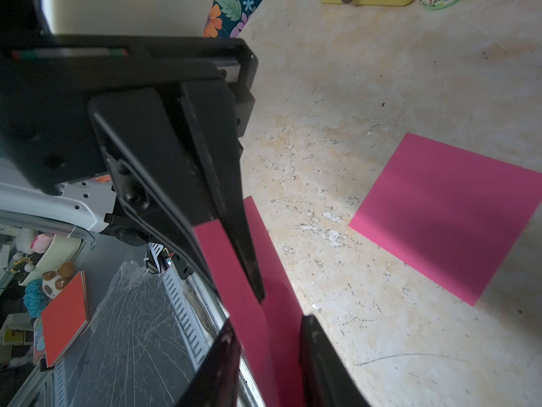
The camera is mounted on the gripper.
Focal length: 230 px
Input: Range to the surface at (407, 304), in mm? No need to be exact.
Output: 259
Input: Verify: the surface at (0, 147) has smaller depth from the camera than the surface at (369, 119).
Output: yes
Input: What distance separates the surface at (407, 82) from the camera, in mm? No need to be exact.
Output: 335
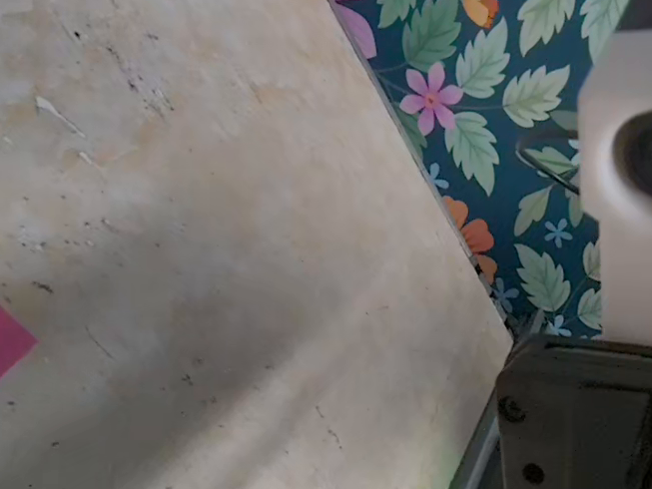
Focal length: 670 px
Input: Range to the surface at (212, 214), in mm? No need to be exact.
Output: 388
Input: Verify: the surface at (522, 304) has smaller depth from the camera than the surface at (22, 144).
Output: no
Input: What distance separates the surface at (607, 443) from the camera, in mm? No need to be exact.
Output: 128
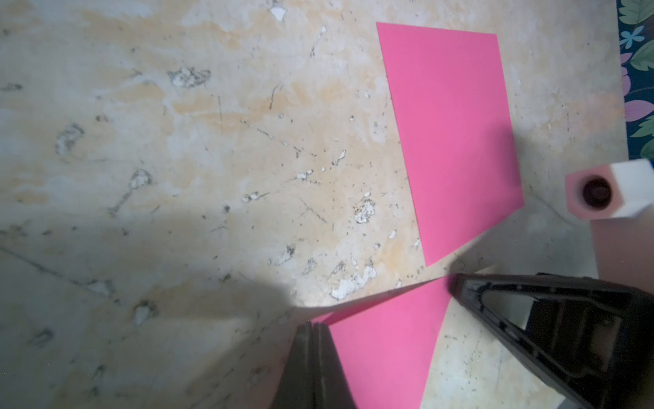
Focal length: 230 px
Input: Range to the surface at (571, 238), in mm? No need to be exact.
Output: 264
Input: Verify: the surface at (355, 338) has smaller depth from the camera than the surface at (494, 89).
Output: yes
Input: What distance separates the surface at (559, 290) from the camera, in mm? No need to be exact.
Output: 135
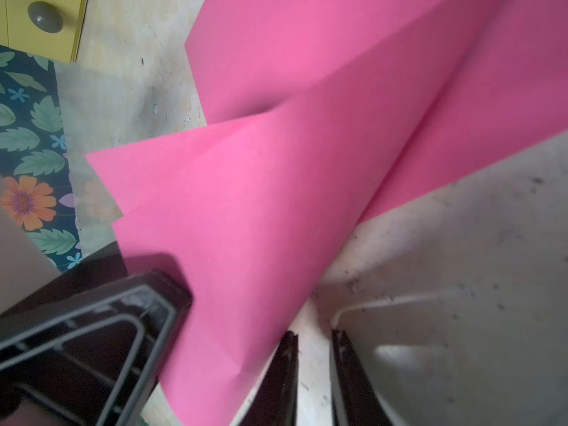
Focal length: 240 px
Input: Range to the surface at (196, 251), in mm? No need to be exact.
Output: 76
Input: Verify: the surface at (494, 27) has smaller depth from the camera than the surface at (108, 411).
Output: yes
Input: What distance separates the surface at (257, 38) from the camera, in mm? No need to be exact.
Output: 109
